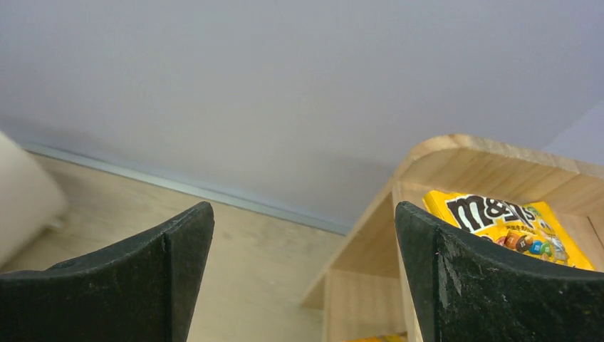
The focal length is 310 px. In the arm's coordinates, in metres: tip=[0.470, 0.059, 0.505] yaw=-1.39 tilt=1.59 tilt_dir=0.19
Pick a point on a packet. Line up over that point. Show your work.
Packet: pixel (523, 227)
Going straight down, the gripper lands: below the image
Offset right in the image ≈ 0.161 m
Offset up in the image ≈ 0.024 m
Image right, in the arm's axes = (cos(yaw), sin(yaw)) = (cos(-1.39), sin(-1.39)) = (0.180, -0.984)
Image up, in the arm's axes = (-sin(yaw), cos(yaw)) = (0.984, 0.180)
Move = offset right × image right + offset up × image up = 0.161 × (0.180, -0.984) + 0.024 × (0.984, 0.180) = (0.053, -0.154) m
Target = tip + move = (0.470, 0.059) + (0.053, -0.154) = (0.523, -0.095) m
Length of the move = √(0.053² + (-0.154)²) = 0.163 m
Lined up before the move (within 0.02 m)? 0.163 ≥ 0.02, so no
